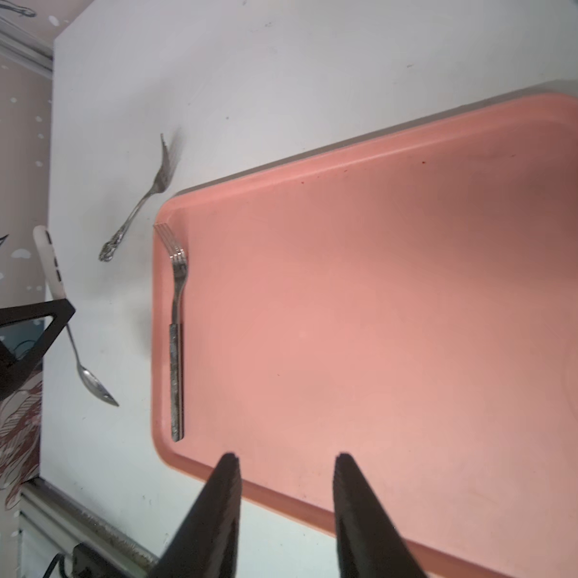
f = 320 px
Question: What's the along-axis gap between the gripper tips and the fork @ 175,251 (meters)? Roughly is fine.
Answer: Approx. 0.27 meters.

Question: Quick check: fingertips to the pink tray @ 403,299, along the approach axis, how far (meters)? Roughly is fine.
Answer: Approx. 0.14 meters.

Question: I need to line up with the pink tray @ 403,299. How far sideways (meters)? Roughly is fine.
Answer: Right 0.08 meters.

